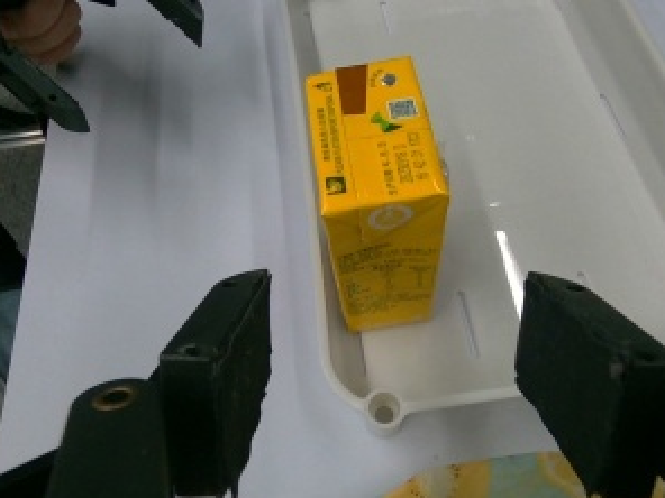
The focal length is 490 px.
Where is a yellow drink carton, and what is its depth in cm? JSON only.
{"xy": [378, 173], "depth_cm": 15.6}
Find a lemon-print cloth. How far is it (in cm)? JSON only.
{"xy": [511, 496], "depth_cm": 16.7}
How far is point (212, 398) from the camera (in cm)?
6.8
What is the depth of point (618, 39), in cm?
29.7
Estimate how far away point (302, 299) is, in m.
0.261
